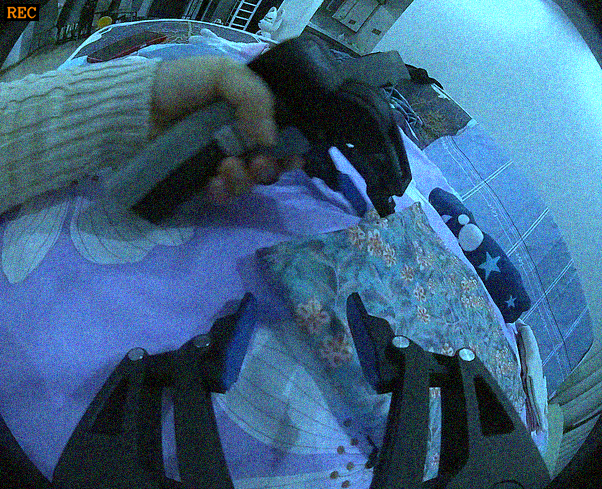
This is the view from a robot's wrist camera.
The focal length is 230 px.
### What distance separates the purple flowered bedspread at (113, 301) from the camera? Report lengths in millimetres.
77

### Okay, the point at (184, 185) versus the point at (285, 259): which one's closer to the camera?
point at (184, 185)

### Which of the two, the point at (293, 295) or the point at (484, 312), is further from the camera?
point at (484, 312)

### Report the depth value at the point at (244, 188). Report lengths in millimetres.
105

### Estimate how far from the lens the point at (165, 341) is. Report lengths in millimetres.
81

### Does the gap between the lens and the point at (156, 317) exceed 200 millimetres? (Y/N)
N

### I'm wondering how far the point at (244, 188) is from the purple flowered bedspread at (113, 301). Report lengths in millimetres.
84

